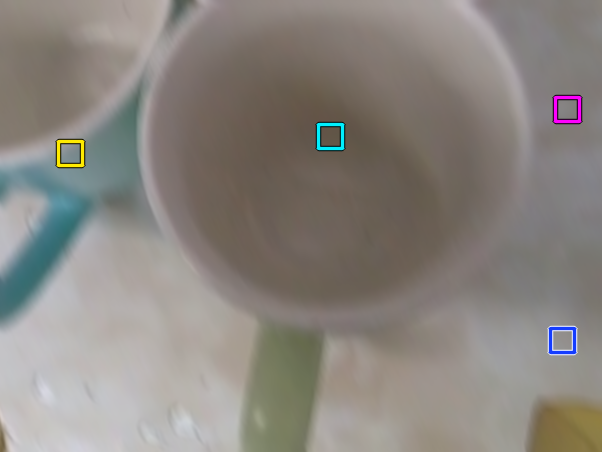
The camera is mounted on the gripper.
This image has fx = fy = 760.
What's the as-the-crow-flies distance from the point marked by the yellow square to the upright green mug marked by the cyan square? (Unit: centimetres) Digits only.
11
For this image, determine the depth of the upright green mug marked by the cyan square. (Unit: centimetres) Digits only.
25
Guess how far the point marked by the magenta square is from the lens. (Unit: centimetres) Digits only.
26
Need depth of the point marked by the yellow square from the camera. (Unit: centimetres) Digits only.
17
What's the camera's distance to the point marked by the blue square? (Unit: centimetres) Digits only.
25
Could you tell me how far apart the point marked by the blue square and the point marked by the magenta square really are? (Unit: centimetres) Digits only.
8
